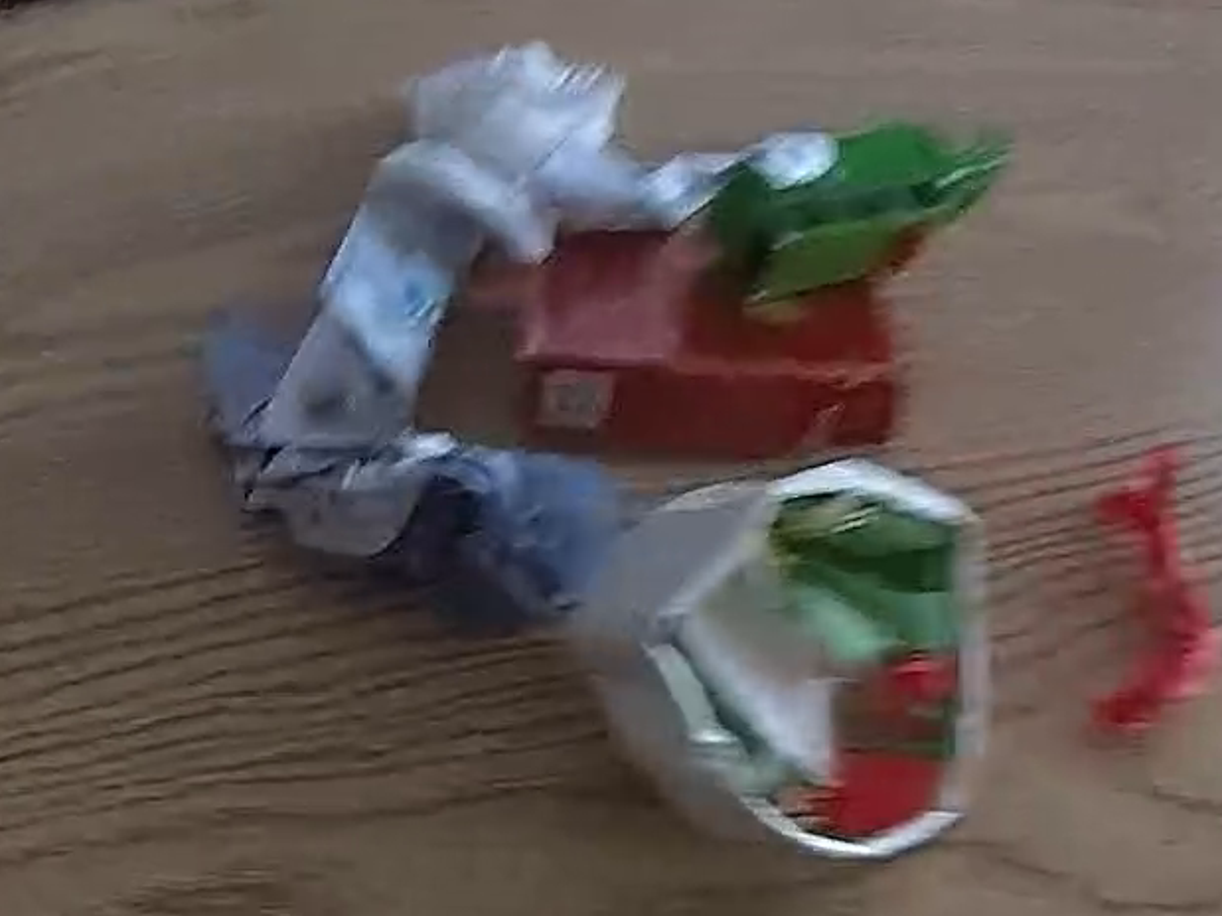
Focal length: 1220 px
(1) Give the true size of the red box along its longest axis.
(A) 85 millimeters
(B) 134 millimeters
(C) 34 millimeters
(D) 54 millimeters
Solution: (A) 85 millimeters
